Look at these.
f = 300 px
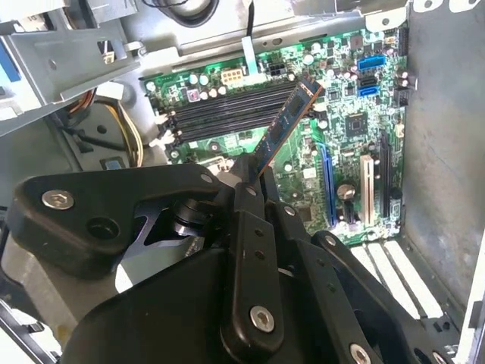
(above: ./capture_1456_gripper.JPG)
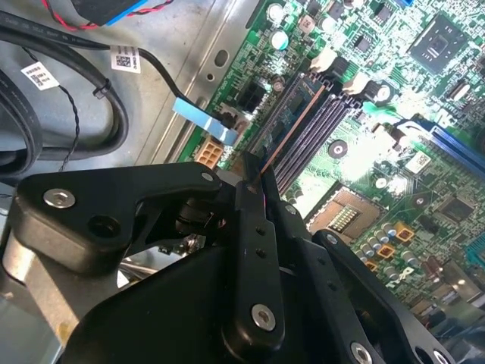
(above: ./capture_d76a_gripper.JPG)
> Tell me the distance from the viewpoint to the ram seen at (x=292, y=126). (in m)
0.163
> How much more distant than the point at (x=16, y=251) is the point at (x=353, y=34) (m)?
0.082
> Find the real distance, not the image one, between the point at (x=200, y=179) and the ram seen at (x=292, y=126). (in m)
0.073
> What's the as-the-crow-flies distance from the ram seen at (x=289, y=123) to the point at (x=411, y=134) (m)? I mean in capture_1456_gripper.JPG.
0.213
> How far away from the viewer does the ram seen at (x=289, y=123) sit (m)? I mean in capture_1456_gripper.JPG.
0.143
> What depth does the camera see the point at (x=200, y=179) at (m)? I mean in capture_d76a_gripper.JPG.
0.112
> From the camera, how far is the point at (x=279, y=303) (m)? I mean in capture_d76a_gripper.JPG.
0.068
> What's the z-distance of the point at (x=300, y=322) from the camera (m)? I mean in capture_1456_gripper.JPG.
0.074
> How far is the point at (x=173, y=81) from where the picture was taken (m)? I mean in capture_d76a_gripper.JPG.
0.153
